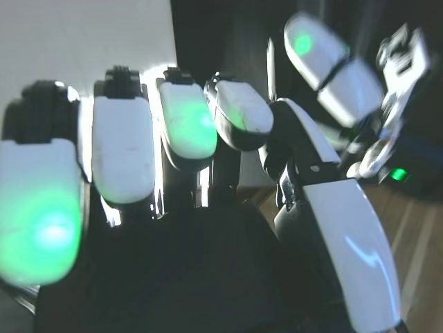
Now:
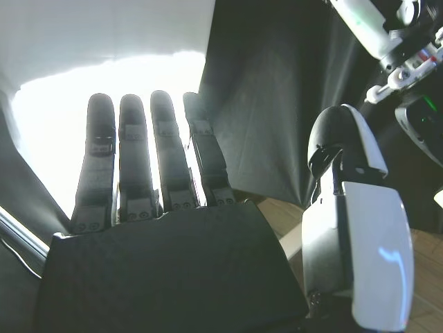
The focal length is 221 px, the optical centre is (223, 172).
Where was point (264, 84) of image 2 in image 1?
[243, 76]
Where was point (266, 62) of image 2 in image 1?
[240, 54]
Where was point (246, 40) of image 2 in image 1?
[214, 38]
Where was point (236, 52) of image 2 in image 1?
[207, 52]
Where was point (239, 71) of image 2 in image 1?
[215, 70]
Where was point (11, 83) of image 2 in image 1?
out of view
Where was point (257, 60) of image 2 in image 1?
[230, 55]
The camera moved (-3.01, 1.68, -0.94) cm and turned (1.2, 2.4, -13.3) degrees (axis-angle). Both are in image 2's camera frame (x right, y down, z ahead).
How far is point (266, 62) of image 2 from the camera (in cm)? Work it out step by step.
In image 1: (240, 54)
Lens distortion: small
Without the rotation = (240, 54) rotated by (-1.2, -2.4, 13.3) degrees = (256, 66)
Parallax in x = 256 - 266 = -10 px
Pixels from centre = 256 - 223 = 33 px
Depth = (focal length * move right - pixels from centre * move ahead) / parallax = (221 * (-3.01) - 33 * (-0.94)) / (-10) = (-665.21 - (-31.02)) / (-10) = -634.19 / (-10) = 63.4 cm
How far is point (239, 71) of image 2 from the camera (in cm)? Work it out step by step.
In image 1: (215, 70)
Lens distortion: small
Without the rotation = (215, 70) rotated by (-1.2, -2.4, 13.3) degrees = (229, 75)
Parallax in x = 229 - 239 = -10 px
Pixels from centre = 229 - 223 = 6 px
Depth = (focal length * move right - pixels from centre * move ahead) / parallax = (221 * (-3.01) - 6 * (-0.94)) / (-10) = (-665.21 - (-5.64)) / (-10) = -659.57 / (-10) = 66.0 cm
